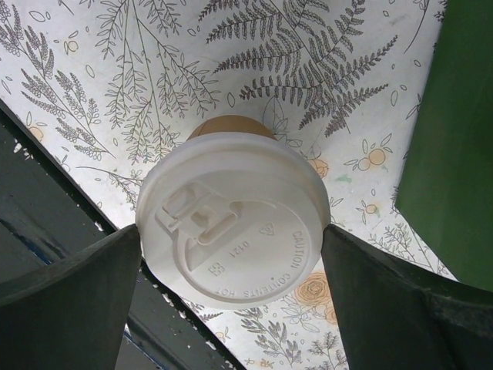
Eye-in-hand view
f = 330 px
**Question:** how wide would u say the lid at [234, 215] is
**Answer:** 7.9 cm.

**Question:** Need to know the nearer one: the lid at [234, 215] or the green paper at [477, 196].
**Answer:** The lid.

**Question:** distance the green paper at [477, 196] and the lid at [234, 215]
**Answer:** 12.9 cm.

